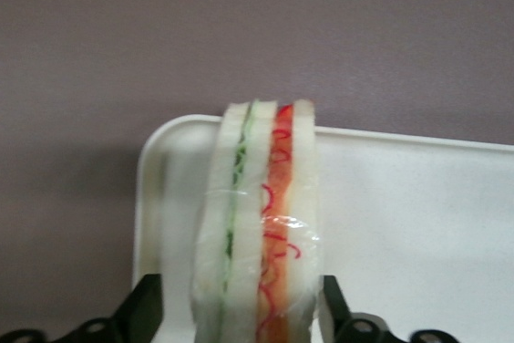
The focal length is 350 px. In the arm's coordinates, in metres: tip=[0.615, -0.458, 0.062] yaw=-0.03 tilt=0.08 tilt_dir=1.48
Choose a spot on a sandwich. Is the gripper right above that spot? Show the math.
Sandwich: at (258, 252)
Where the gripper would land: (242, 286)
Error right in the picture ~ 0.008 m
Error up in the picture ~ 0.023 m
Picture right, in the arm's axes = (cos(yaw), sin(yaw)) = (cos(-0.03), sin(-0.03)) = (1.000, -0.030)
Picture up, in the arm's axes = (-sin(yaw), cos(yaw)) = (0.030, 1.000)
Move = error right * picture right + error up * picture up = 0.008 * (1.000, -0.030) + 0.023 * (0.030, 1.000) = (0.009, 0.023) m
Target = tip + move = (0.615, -0.458) + (0.009, 0.023) = (0.624, -0.435) m
Distance to move = sqrt(0.009**2 + 0.023**2) = 0.025 m
Lined up (within 0.02 m)? 0.025 >= 0.02, so no
